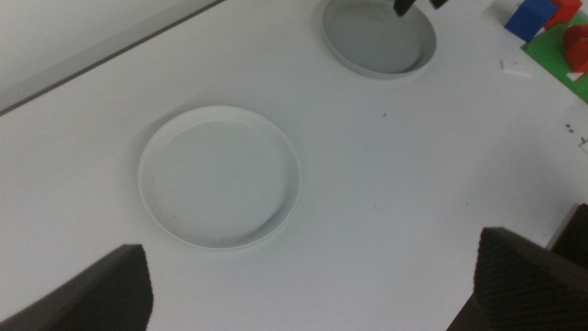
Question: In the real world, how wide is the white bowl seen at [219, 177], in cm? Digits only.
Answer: 18.8

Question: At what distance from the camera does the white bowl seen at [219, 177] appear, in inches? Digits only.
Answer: 19.9

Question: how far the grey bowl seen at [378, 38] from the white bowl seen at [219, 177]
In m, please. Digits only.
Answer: 0.358

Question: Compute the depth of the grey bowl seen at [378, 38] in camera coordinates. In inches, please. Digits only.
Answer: 26.4

